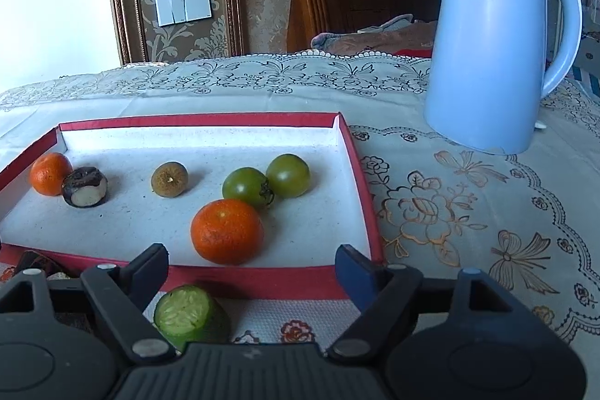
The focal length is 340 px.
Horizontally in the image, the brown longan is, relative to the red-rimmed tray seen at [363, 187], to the left.
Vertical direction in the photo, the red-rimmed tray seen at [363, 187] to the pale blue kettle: up.
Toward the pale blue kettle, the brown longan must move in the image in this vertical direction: up.
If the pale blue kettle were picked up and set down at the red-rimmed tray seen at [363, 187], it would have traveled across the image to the left.
